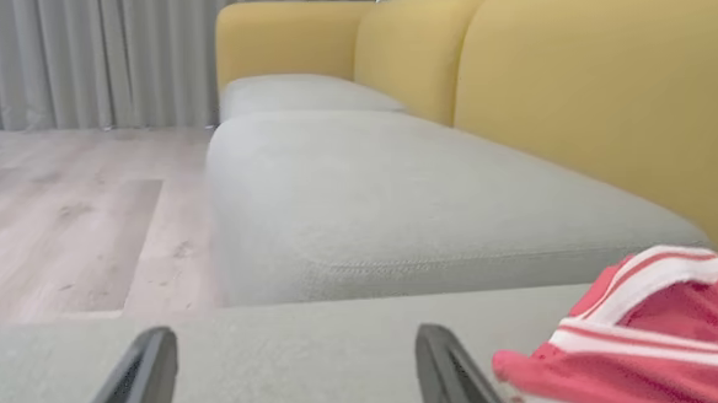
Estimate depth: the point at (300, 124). Roughly 1.32 m from the viewpoint.
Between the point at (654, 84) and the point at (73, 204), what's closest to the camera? The point at (654, 84) is nearer.
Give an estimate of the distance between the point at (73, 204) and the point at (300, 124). Looks like 1.09 m.
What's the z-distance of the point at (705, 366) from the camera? Close to 0.23 m.
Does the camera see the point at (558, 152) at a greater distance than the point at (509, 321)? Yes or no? yes
